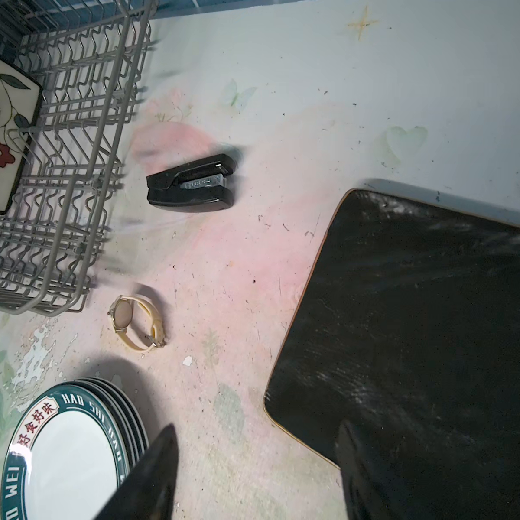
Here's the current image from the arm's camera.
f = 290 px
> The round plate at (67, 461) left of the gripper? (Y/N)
Y.
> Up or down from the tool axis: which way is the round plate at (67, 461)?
Down.
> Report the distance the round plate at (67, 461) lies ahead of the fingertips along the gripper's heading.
About 131 mm.
